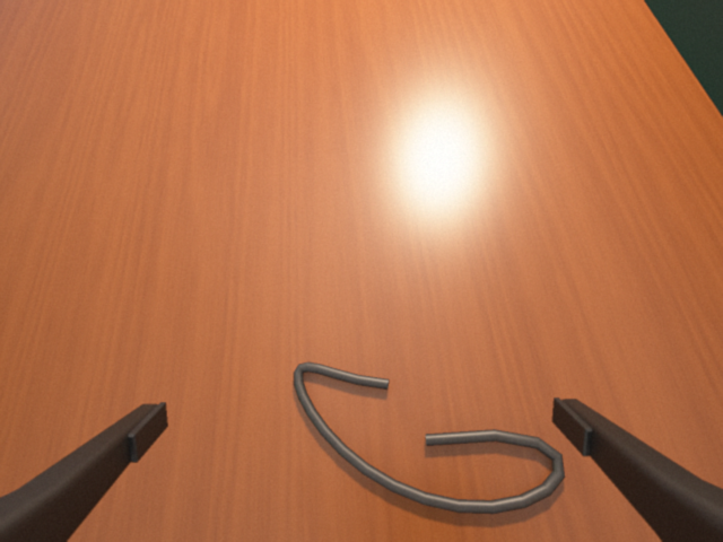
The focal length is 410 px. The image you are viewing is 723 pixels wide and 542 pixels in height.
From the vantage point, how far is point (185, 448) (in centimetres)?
22.8

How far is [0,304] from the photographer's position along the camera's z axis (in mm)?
286

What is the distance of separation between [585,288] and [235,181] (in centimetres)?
25.1

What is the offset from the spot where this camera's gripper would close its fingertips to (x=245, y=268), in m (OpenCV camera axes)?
(-0.078, -0.041, 0.163)

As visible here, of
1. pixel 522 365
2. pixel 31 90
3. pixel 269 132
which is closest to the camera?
pixel 522 365

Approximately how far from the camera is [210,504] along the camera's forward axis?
8.42 inches

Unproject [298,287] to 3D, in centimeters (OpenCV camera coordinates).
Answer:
(-4.1, 1.1, 26.3)

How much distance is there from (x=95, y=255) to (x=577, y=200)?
0.338 meters

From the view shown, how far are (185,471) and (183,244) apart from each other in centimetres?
14.8

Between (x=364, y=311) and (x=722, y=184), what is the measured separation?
0.792ft

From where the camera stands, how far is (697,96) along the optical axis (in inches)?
11.43

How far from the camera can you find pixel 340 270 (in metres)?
0.265

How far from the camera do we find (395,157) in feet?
0.984

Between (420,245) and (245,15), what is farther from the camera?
(245,15)

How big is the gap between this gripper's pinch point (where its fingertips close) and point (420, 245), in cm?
16.8

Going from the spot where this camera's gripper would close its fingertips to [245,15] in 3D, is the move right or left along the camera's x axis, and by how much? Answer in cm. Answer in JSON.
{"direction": "left", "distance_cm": 11.4}

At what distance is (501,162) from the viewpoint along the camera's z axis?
28.6 centimetres

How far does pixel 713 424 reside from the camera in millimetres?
202

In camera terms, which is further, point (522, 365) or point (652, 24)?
point (652, 24)

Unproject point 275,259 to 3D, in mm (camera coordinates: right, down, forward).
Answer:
(-58, -8, 275)

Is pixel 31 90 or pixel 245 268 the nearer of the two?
pixel 245 268

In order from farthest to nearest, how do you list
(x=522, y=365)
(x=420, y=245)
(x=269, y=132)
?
1. (x=269, y=132)
2. (x=420, y=245)
3. (x=522, y=365)

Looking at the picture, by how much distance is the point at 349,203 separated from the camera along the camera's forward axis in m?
0.287

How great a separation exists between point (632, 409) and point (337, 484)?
15.7 cm

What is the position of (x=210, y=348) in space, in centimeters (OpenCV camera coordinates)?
(-9.4, 4.8, 25.2)

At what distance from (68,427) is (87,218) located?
155mm
